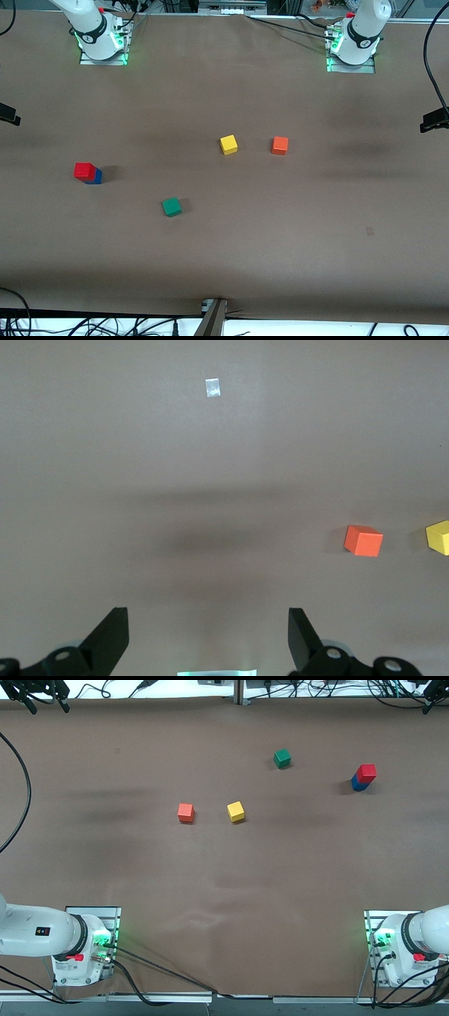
Query: Calculate the distance from the spot at pixel (275,440) to the orange cube seen at (363,541). Report lengths in centimeters. Answer in JSON.
Result: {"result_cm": 26.6}
Query: what is distance between the spot at pixel (203,413) and the spot at pixel (225,377)
Report lengths in centimeters. Answer in JSON.
Result: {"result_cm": 7.4}
Query: i need the depth for the orange cube seen at (363,541)
Report lengths in centimeters. Answer in JSON.
Result: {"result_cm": 53.8}
